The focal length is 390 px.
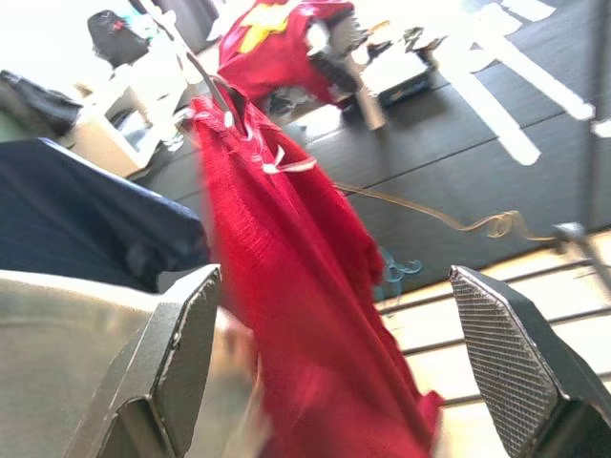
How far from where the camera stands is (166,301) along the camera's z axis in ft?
0.285

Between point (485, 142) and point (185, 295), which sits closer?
point (185, 295)

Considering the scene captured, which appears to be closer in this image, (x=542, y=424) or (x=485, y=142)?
(x=542, y=424)

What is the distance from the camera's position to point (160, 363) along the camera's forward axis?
72 mm

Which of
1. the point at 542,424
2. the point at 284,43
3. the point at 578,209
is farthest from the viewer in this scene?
the point at 284,43

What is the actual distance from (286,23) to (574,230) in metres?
1.032

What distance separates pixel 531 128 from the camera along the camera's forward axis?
112.4 cm

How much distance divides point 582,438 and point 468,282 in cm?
4.2

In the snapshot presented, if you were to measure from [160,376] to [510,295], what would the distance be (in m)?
0.077

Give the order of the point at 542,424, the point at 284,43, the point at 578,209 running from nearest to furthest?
the point at 542,424, the point at 578,209, the point at 284,43

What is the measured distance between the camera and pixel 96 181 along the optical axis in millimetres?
447

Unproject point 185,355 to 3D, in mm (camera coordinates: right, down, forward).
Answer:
(-26, 28, 81)

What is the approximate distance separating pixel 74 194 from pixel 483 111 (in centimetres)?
123.9

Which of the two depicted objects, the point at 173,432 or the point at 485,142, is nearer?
the point at 173,432

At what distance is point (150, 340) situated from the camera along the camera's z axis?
0.076 m

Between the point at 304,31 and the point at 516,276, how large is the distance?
938mm

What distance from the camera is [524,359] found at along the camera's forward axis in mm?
77

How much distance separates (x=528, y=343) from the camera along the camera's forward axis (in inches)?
3.01

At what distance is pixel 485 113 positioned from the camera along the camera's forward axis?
126.6 centimetres

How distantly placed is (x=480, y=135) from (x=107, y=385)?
4.262 feet

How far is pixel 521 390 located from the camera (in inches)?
3.06

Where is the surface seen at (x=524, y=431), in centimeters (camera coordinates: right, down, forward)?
(4.3, 4.2, 7.6)

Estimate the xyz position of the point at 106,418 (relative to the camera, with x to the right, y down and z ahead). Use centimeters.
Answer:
(-3.4, 3.3, 6.3)
